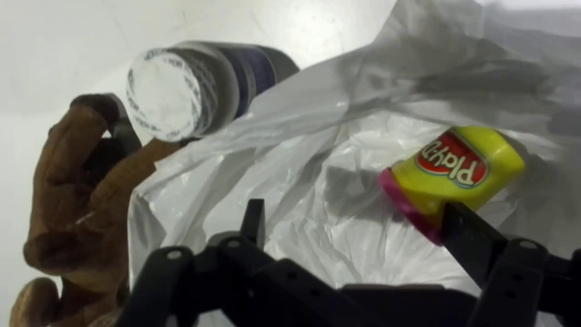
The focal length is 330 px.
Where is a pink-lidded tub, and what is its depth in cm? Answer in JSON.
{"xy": [494, 159], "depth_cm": 15.0}
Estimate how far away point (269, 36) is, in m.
0.207
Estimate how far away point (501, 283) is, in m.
0.089
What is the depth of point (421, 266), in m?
0.214
